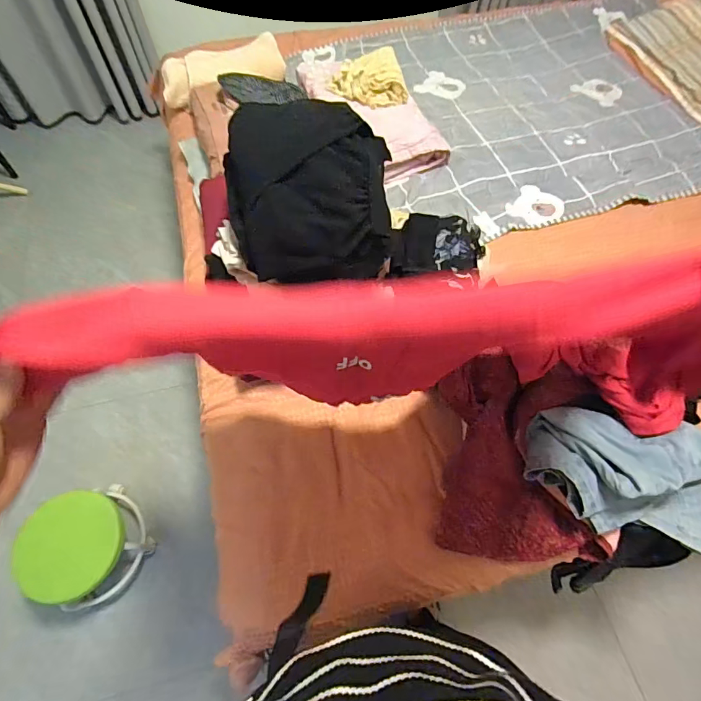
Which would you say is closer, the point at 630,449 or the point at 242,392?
the point at 630,449

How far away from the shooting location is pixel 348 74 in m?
1.259

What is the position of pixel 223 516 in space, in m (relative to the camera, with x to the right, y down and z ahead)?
(-0.235, 0.305, 0.791)

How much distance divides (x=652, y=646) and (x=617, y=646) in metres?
0.096

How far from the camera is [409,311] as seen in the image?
763 millimetres

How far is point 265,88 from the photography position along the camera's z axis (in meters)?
1.116

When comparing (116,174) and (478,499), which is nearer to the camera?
(478,499)

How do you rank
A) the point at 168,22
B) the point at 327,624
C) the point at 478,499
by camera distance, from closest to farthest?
the point at 327,624, the point at 478,499, the point at 168,22

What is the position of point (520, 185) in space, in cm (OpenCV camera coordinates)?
(49.1, -47.7, 123.9)

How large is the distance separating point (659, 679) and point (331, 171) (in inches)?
58.91

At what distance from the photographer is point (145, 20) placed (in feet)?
5.980

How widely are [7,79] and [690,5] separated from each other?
2834 mm

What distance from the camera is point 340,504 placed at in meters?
0.809

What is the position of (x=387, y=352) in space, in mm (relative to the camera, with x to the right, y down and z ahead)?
(65, 3, 758)

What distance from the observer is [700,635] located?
1.184m

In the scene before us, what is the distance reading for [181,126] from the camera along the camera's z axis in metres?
1.321

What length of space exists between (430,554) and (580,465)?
29.8 centimetres

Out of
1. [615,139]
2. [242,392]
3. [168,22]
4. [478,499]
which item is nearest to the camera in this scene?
[478,499]

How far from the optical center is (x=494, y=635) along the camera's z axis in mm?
1228

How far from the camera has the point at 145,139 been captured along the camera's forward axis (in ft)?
6.650

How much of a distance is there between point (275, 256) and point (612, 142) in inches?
49.80

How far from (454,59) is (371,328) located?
1372 mm
